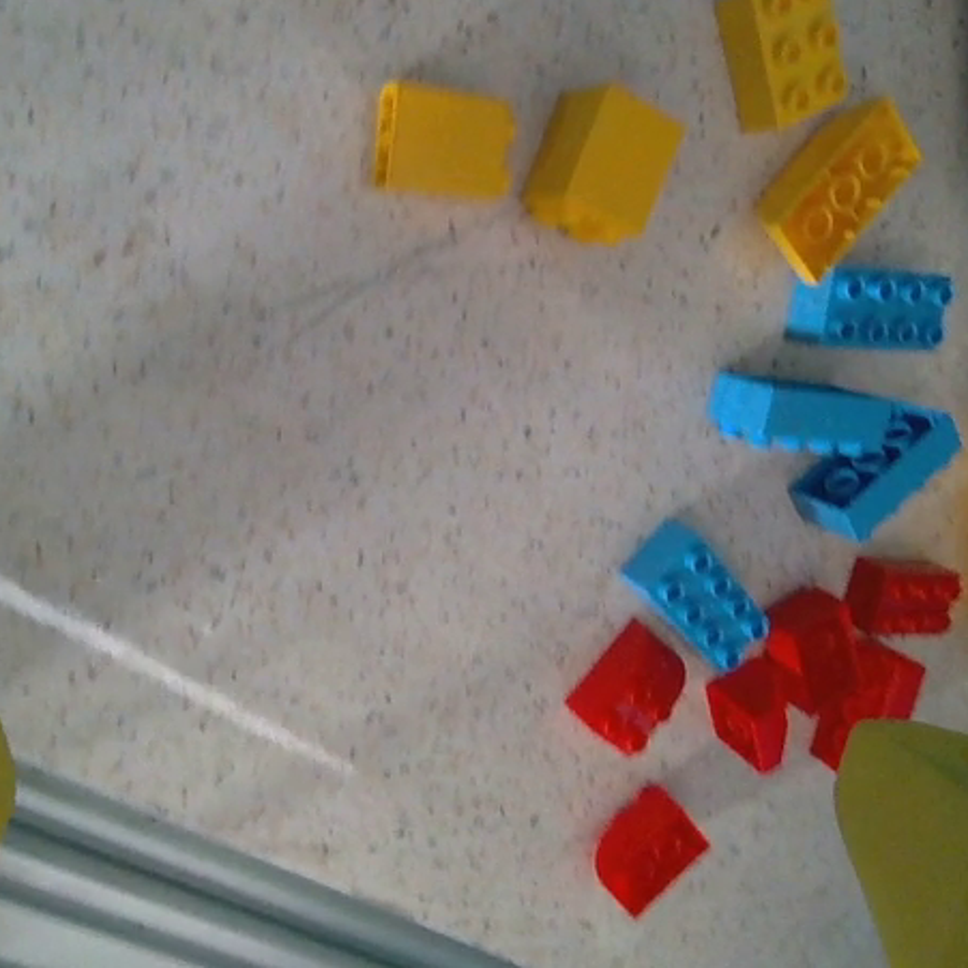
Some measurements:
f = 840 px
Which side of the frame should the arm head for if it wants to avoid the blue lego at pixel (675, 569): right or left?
left
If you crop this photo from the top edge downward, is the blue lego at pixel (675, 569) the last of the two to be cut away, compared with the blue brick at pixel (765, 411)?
yes
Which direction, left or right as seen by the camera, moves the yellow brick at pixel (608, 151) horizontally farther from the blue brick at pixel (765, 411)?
left
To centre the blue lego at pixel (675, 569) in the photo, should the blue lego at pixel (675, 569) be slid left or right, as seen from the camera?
left
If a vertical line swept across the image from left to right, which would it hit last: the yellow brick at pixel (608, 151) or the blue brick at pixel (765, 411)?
the blue brick
